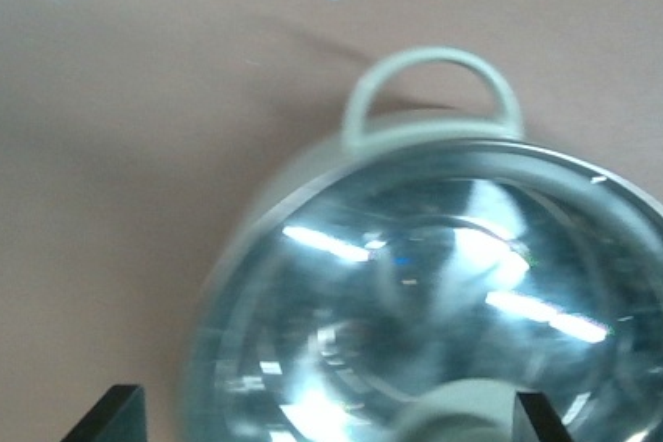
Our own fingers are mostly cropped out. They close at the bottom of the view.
(1) How much approach distance remains between the fingertips and the pale loop handle?
Solution: Around 4.1 in
(2) how to center the jaws on the pale loop handle? left or right, up or down, how much
Solution: Right by 0.3 in, up by 2.9 in
